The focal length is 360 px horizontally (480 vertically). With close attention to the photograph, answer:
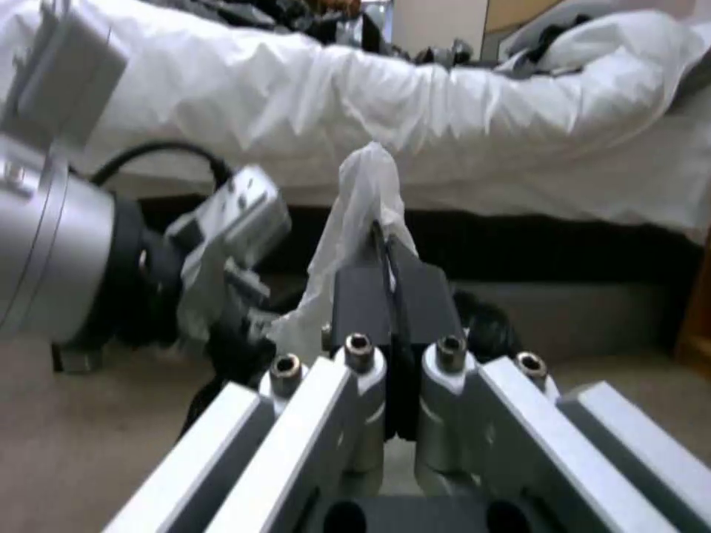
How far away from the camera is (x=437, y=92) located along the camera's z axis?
70.4 cm

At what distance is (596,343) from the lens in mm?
996

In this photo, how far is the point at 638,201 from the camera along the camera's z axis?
2.874 ft

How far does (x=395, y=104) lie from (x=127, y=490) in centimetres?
67.0

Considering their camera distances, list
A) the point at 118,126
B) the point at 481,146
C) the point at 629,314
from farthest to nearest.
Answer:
the point at 629,314
the point at 481,146
the point at 118,126

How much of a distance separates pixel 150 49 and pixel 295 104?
0.807ft

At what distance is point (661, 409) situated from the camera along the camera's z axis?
827 millimetres

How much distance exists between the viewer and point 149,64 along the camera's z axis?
596 mm

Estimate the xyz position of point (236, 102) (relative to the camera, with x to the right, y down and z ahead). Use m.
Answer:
(-0.207, -0.211, 0.621)

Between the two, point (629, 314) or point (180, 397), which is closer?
point (180, 397)

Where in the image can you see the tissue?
(356, 223)

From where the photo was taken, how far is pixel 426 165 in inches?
27.80

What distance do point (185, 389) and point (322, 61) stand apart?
1.901ft

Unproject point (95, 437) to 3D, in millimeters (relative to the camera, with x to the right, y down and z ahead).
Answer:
(-477, 234, 652)

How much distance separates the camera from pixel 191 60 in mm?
611

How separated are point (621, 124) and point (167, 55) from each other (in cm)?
92.5

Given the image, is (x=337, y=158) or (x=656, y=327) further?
(x=656, y=327)

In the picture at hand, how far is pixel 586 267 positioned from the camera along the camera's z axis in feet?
3.027
